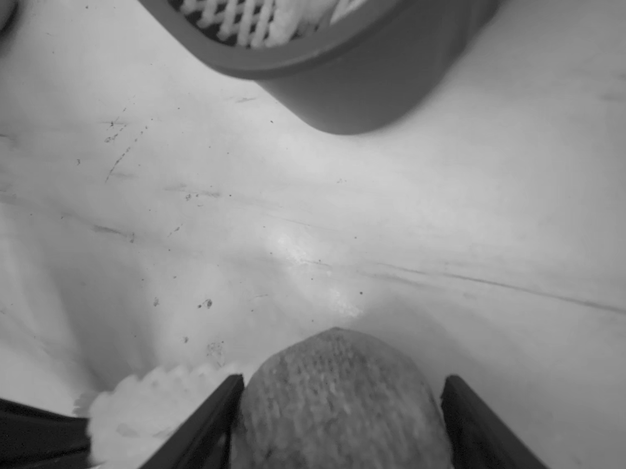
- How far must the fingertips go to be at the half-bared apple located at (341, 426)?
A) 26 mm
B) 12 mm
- A)
